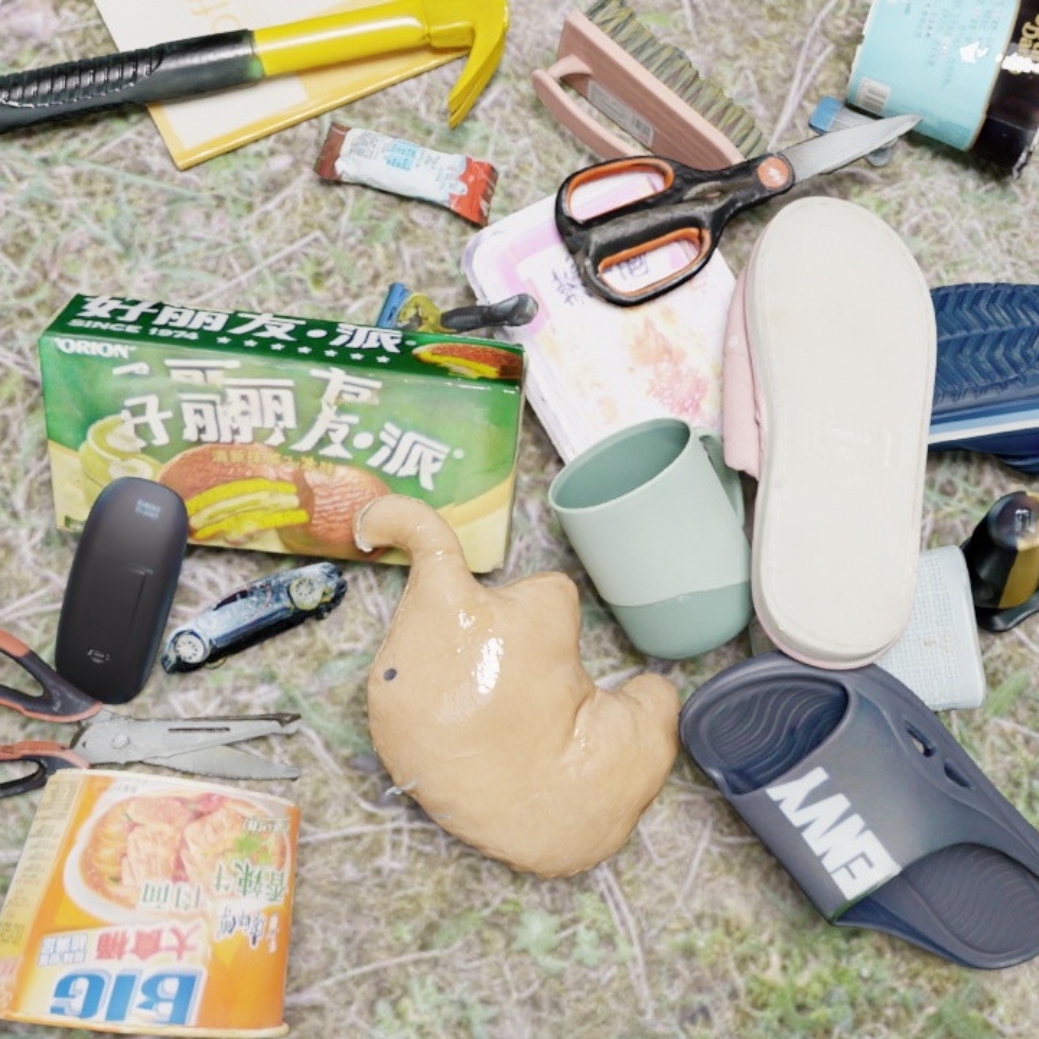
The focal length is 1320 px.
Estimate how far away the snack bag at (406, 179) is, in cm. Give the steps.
Edges: (323, 147), (492, 197)
True size ~ 10.4 cm
Size in pixels = sqrt((492 - 323)**2 + (197 - 147)**2) = 176 px
Depth = focal length * true size / size in pixels = 1320 * 10.4 / 176 = 78.0 cm
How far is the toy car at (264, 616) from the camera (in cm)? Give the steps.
Edges: (160, 658), (345, 577)
True size ~ 10.9 cm
Size in pixels = sqrt((345 - 160)**2 + (658 - 577)**2) = 202 px
Depth = focal length * true size / size in pixels = 1320 * 10.9 / 202 = 71.2 cm
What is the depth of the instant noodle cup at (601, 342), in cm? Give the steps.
Edges: (463, 273), (734, 275)
True size ~ 15.7 cm
Size in pixels = sqrt((734 - 463)**2 + (275 - 273)**2) = 271 px
Depth = focal length * true size / size in pixels = 1320 * 15.7 / 271 = 76.5 cm
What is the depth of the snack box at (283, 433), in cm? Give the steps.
Edges: (43, 405), (518, 458)
True size ~ 25.4 cm
Size in pixels = sqrt((518 - 43)**2 + (458 - 405)**2) = 478 px
Depth = focal length * true size / size in pixels = 1320 * 25.4 / 478 = 70.1 cm
